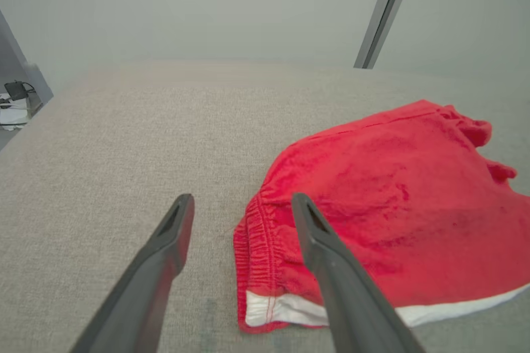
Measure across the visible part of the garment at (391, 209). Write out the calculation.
Actual size ~ 17.7 cm
Edge pixels: (372, 115), (416, 324)
Size in the image = sqrt((416 - 372)**2 + (324 - 115)**2) = 214 px
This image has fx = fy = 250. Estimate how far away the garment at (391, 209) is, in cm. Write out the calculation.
Depth = focal length * actual size / size in the image = 250 * 17.7 / 214 = 20.7 cm
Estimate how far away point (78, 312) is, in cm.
17.9
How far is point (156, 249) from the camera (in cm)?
7.5
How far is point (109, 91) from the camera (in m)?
0.363
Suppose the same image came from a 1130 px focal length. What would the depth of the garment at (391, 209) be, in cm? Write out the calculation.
Depth = focal length * actual size / size in the image = 1130 * 17.7 / 214 = 93.5 cm
